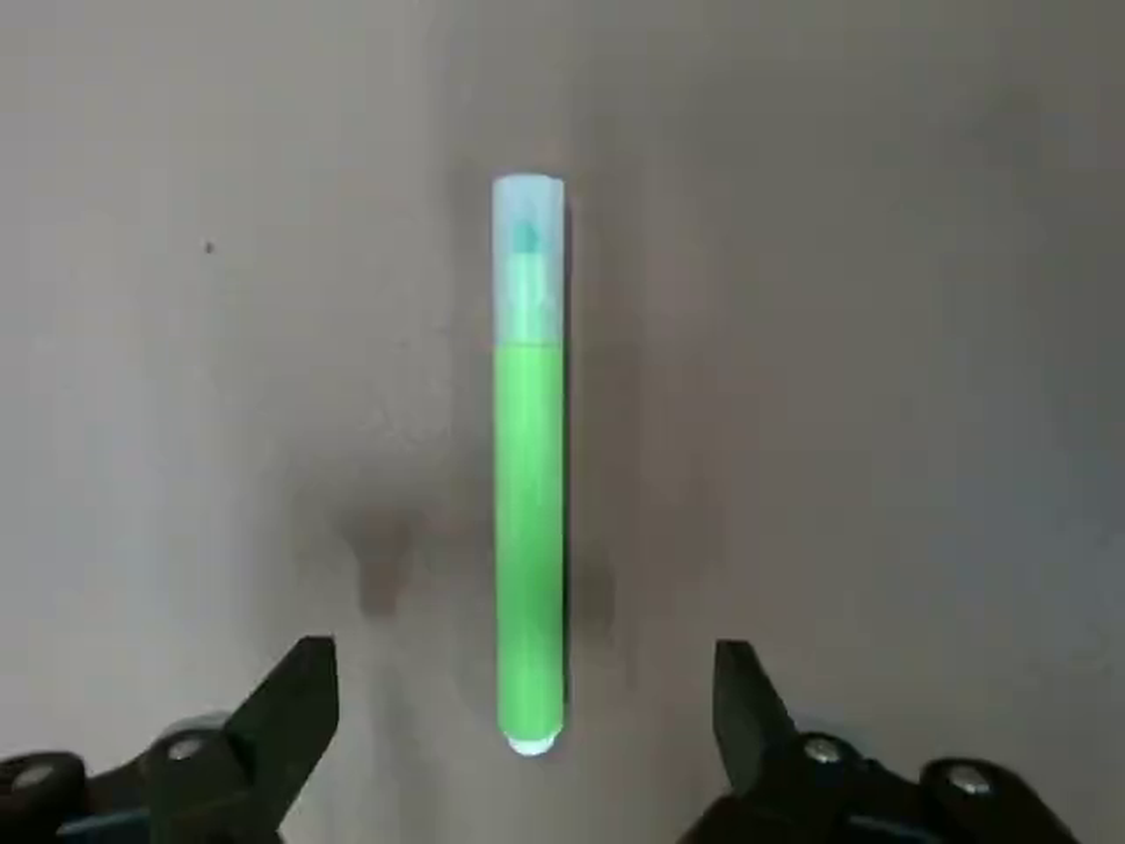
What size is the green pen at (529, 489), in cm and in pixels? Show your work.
Physical size ~ 13.4 cm
Opposite edges: (529, 174), (529, 755)
Size in pixels = 755 - 174 = 581 px
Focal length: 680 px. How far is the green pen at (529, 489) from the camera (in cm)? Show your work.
Distance = focal length * physical size / size in pixels = 680 * 13.4 / 581 = 15.7 cm
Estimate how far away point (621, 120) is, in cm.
14.7
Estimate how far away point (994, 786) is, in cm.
8.8
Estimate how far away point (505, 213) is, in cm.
14.4
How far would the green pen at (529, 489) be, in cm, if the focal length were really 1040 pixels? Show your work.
Distance = focal length * physical size / size in pixels = 1040 * 13.4 / 581 = 24.0 cm
